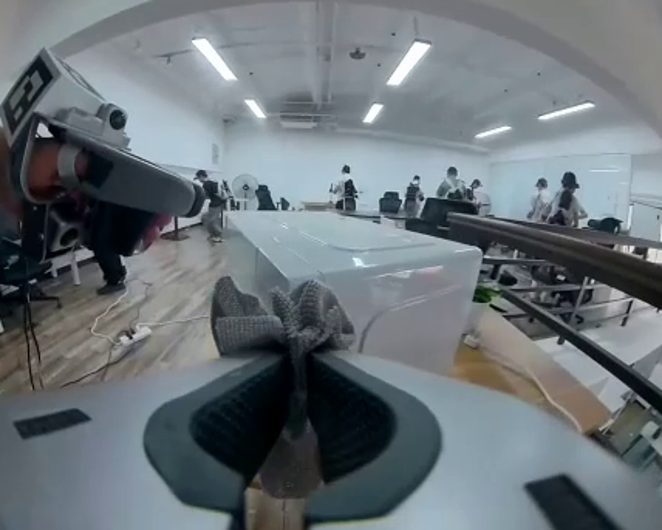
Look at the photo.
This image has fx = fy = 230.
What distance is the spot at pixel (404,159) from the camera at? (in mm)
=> 5589 millimetres.
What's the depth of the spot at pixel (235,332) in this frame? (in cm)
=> 9.7 centimetres.
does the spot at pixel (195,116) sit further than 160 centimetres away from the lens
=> Yes.
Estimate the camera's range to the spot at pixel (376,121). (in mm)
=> 5354 millimetres.
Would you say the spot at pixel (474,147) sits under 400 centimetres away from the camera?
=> No.
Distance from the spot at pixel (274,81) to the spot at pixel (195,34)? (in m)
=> 2.048 metres.
